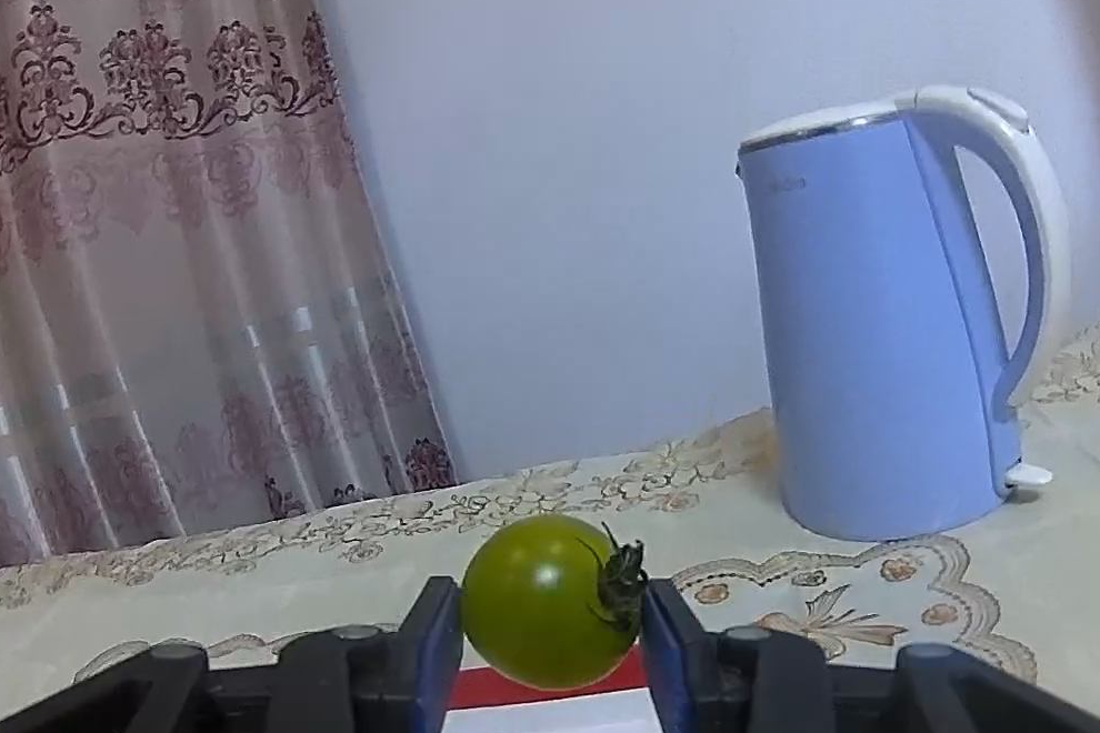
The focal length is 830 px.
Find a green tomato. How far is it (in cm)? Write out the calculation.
Location: (552, 594)
Edge pixels: (530, 686), (572, 518)
Size in pixels = √((572 − 530)² + (686 − 518)²) = 173 px
Actual size ≈ 3.0 cm
Depth = focal length × actual size / size in pixels = 830 × 3.0 / 173 = 14.4 cm
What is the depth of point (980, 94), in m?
0.348
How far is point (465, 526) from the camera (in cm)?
61.9
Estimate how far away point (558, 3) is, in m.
1.125
